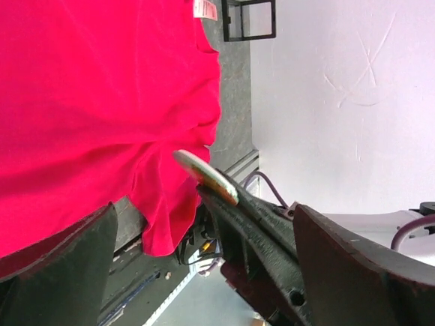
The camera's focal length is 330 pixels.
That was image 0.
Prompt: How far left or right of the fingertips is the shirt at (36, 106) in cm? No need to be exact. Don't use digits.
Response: left by thirteen centimetres

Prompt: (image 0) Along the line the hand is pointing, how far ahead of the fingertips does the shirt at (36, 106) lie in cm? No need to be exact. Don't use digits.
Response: twelve centimetres

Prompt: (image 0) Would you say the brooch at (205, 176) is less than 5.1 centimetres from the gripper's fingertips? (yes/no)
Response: yes

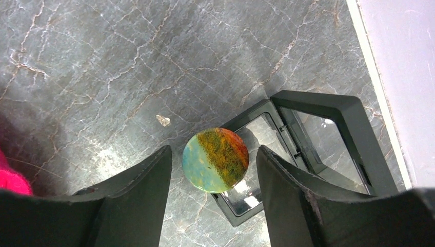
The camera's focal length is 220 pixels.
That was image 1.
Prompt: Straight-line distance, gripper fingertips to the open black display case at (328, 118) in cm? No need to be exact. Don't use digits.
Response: eight centimetres

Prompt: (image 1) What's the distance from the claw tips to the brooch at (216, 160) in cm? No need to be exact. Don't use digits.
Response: one centimetre

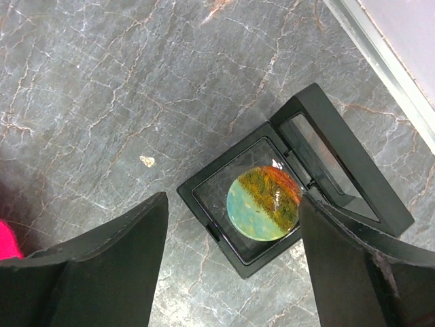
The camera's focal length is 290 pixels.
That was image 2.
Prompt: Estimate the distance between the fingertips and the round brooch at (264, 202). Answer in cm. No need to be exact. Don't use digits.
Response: three centimetres

